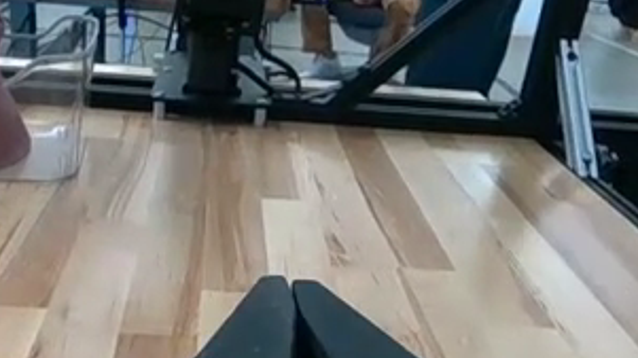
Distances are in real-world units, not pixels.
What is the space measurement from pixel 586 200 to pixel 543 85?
0.178 meters

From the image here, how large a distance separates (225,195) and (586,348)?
28.5 centimetres

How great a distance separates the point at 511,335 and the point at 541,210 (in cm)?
21.4

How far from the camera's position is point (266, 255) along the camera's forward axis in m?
0.478

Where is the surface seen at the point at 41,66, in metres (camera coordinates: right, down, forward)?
(-0.220, -0.089, 0.523)

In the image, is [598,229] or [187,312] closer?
[187,312]

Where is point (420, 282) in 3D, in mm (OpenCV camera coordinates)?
(67, 70, 473)

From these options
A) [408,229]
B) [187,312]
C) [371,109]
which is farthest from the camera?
[371,109]

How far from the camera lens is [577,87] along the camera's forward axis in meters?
0.744

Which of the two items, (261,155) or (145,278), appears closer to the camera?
(145,278)

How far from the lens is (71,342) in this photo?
14.06 inches

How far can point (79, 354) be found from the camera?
1.145 ft

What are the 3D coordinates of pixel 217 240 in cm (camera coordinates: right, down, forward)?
(-7.4, 4.4, 48.8)

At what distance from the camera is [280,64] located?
0.782 meters

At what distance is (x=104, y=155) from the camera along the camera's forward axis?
1.986 ft

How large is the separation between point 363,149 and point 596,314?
30.4cm

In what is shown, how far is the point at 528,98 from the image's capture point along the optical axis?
78.8 centimetres

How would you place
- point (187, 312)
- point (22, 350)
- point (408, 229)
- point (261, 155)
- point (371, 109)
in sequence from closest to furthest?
point (22, 350), point (187, 312), point (408, 229), point (261, 155), point (371, 109)

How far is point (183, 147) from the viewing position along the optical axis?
2.139ft

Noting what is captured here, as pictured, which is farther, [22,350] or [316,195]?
[316,195]

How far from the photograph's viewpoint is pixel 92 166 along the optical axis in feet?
1.906

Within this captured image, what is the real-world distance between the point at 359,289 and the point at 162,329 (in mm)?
136

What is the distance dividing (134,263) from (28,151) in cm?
17.1
